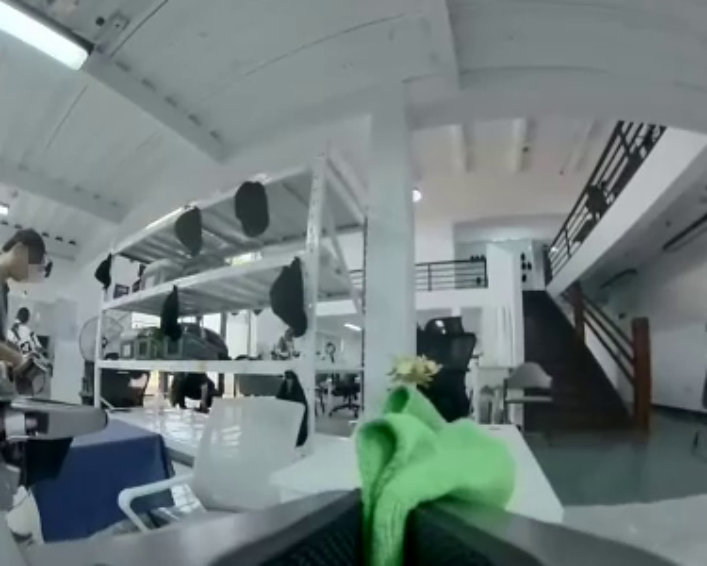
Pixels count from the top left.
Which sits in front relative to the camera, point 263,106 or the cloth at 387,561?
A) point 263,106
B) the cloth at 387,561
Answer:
B)
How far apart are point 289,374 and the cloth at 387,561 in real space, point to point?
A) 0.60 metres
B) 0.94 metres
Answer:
B)
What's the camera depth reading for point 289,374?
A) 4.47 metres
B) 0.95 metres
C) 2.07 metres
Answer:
B)
